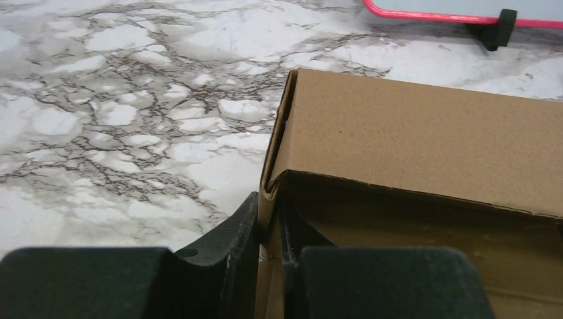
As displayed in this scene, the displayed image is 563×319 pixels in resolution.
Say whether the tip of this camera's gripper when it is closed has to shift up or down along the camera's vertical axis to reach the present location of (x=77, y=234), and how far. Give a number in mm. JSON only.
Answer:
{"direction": "down", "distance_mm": 22}

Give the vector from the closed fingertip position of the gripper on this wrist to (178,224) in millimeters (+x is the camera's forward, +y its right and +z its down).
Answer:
(18, -54, 17)

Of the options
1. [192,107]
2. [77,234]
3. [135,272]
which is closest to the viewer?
[135,272]

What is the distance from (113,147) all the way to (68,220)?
2.11 inches

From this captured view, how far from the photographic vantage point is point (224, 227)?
0.097m

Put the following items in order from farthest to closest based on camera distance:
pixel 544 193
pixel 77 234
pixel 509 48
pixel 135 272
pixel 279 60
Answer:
pixel 509 48
pixel 279 60
pixel 77 234
pixel 544 193
pixel 135 272

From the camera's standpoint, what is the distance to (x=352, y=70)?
0.832ft

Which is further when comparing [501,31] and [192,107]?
[501,31]

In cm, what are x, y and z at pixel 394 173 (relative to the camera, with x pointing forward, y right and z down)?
(9.3, 3.6, 0.3)

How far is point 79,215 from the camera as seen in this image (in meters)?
0.167

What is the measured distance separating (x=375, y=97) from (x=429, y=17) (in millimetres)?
214

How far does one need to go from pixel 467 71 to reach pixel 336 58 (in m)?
0.122

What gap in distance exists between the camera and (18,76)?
22.7cm

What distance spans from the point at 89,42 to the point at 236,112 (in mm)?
160

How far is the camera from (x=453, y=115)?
0.367 ft

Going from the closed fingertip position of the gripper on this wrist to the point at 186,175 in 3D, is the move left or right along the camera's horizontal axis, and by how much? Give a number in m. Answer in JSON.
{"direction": "left", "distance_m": 0.056}

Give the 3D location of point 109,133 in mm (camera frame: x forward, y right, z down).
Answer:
(201, -123, -20)

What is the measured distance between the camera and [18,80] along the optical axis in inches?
8.83

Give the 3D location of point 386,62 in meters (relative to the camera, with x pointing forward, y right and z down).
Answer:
(0.263, 0.094, -0.092)

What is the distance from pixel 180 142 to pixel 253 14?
174 mm

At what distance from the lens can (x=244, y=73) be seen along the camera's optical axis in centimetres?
24.3

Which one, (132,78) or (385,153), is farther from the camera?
(132,78)

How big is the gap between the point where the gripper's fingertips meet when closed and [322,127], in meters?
0.060

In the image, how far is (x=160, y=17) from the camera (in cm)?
28.3

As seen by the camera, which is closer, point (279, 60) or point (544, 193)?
point (544, 193)

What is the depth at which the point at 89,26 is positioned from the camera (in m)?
0.269

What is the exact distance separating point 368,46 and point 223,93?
0.149 metres
